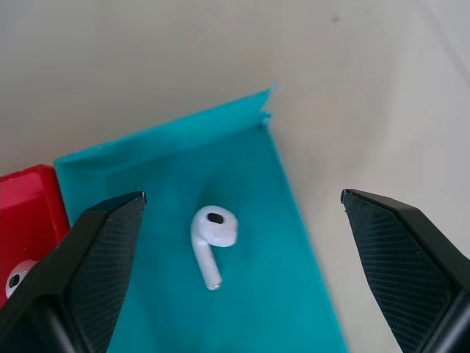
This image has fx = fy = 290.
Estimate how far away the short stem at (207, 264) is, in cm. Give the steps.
Physical size ≈ 2.9 cm
Endpoints: (198, 238), (216, 288)
Size in pixels = √((216 - 198)² + (288 - 238)²) = 53 px
Distance from the camera = focal length · physical size / size in pixels = 290 · 2.9 / 53 = 15.9 cm
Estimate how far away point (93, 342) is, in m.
0.064
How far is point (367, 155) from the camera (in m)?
0.170
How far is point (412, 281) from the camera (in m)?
0.067
